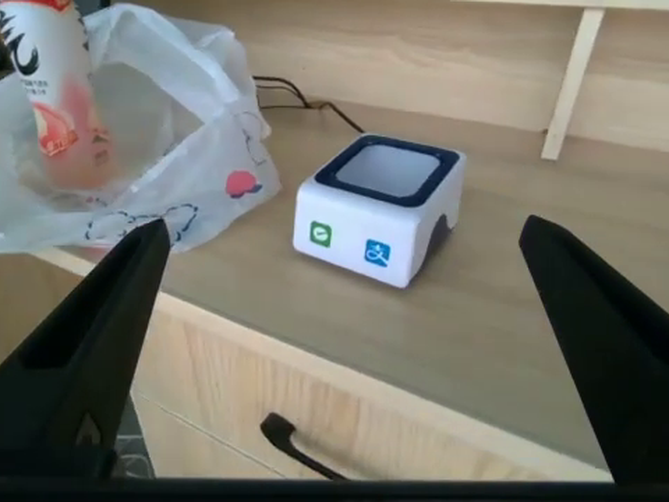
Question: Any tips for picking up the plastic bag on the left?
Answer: Gather the loose plastic at the top and lift slowly so the bottle doesn't tip out.

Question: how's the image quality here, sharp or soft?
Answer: A bit soft, but readable

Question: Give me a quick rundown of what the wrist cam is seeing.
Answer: A wooden counter with a drawer below it, seen between two black gripper fingers. A white box-shaped device with a dark-framed window on top sits on the counter, with a black cable behind it. On the left is a translucent plastic bag with a bottle in it.

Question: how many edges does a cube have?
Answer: A cube has 12 edges.

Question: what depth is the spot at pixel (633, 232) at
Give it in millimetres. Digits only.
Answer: 403

